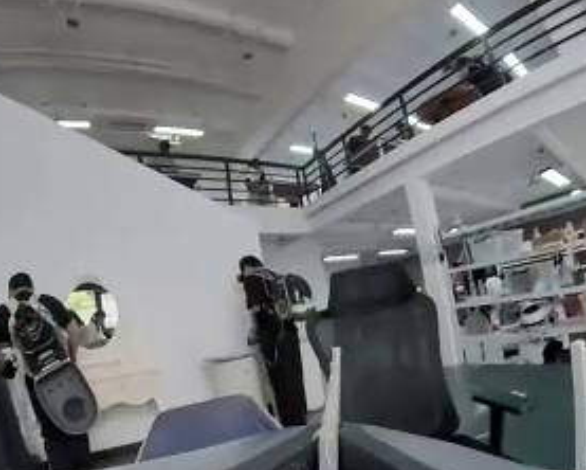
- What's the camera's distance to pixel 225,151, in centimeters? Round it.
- 887 cm
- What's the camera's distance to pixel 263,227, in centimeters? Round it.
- 516 cm
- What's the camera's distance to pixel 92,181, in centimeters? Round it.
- 281 cm
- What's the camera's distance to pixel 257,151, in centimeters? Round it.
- 788 cm
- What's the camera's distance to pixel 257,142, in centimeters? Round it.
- 783 cm
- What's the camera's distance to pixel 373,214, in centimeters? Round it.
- 547 cm
